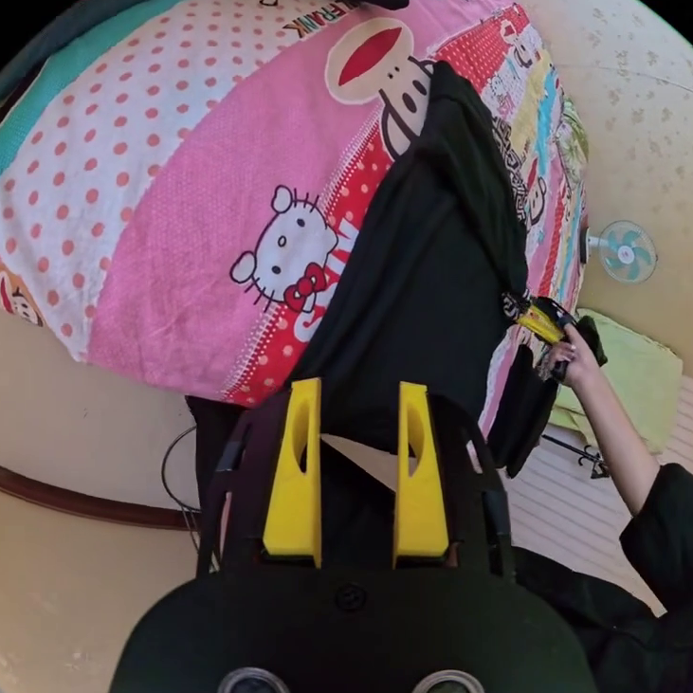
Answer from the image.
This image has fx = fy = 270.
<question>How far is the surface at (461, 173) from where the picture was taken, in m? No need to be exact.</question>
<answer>0.29 m.</answer>
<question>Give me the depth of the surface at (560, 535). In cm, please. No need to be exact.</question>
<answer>169 cm.</answer>
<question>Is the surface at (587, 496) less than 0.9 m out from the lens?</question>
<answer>No.</answer>
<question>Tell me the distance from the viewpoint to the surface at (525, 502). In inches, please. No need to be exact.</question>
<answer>84 in.</answer>
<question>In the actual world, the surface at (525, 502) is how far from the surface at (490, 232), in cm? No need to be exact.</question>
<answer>302 cm.</answer>
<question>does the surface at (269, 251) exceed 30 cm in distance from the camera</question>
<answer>No.</answer>
